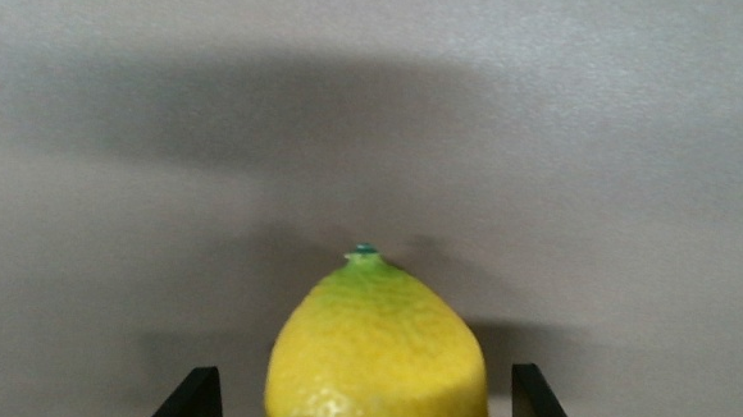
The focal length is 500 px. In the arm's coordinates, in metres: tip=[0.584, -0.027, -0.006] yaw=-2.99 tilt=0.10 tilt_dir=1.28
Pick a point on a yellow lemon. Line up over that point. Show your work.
Yellow lemon: pixel (374, 383)
Going straight down, the gripper lands at: (367, 371)
Error right in the image ≈ 0.006 m
Error up in the image ≈ 0.026 m (measured in the arm's xy plane; from this camera angle, the point appears below the landing spot)
Image right, in the arm's axes = (cos(yaw), sin(yaw)) = (cos(-2.99), sin(-2.99)) = (-0.989, -0.151)
Image up, in the arm's axes = (-sin(yaw), cos(yaw)) = (0.151, -0.989)
Move = error right × image right + error up × image up = 0.006 × (-0.989, -0.151) + 0.026 × (0.151, -0.989) = (-0.002, -0.027) m
Goal = tip + move = (0.584, -0.027) + (-0.002, -0.027) = (0.582, -0.054) m
Length of the move = √((-0.002)² + (-0.027)²) = 0.027 m
Lined up already (within 0.02 m)? 0.027 ≥ 0.02, so no
